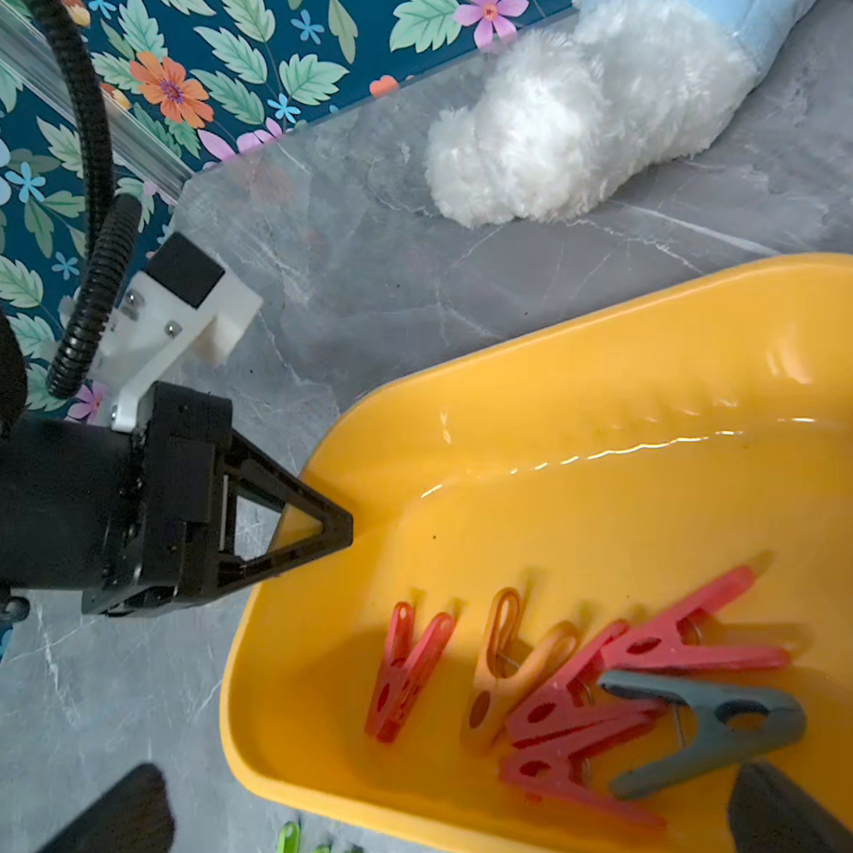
After img = np.flipud(img), which side of the orange peg at (505, 668) is the grey-blue peg at (710, 723) on, left or right?
right
Suppose the picture is rotated 180 degrees. Which side of the gripper would the grey-blue peg at (710, 723) then be on, left or right?
left
